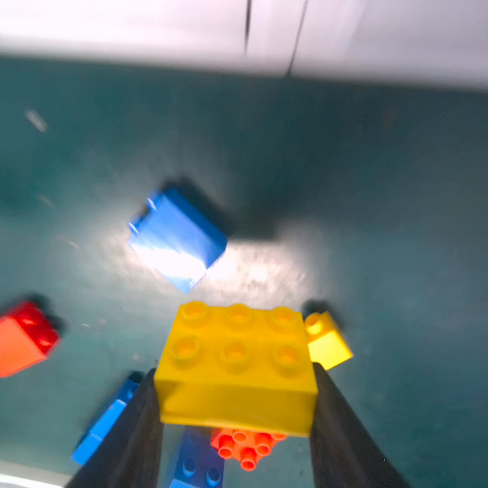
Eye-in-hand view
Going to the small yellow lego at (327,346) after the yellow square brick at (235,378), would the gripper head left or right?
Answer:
right
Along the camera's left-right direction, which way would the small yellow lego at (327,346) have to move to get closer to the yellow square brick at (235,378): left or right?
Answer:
left
